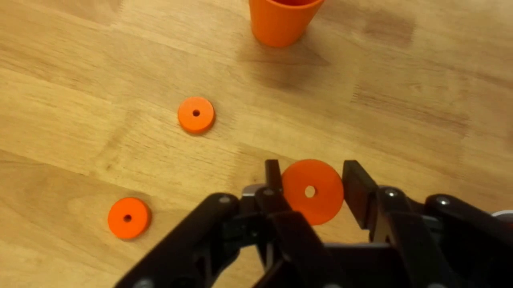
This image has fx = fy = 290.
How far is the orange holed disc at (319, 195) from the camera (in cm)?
15.6
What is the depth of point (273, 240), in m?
0.10
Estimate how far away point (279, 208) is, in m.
0.11
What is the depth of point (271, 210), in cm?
11.3
